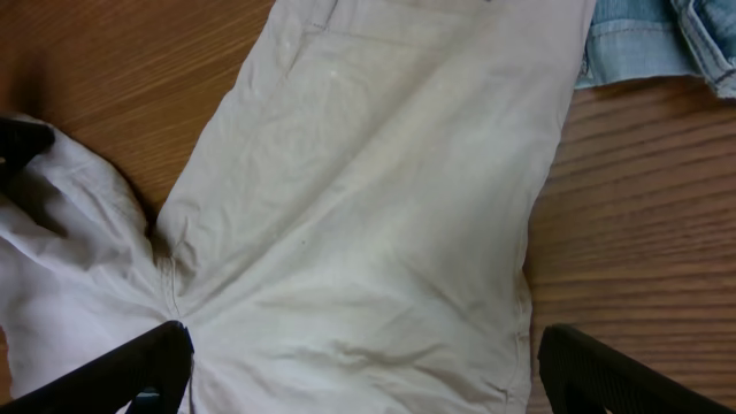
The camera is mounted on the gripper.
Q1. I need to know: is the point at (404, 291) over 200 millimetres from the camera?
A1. Yes

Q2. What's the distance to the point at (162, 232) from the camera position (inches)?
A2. 13.4 inches

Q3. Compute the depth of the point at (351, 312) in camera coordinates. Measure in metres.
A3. 0.282 metres

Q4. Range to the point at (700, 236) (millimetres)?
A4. 215 millimetres

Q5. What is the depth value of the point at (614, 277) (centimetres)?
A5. 23.0 centimetres

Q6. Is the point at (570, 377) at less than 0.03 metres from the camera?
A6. No

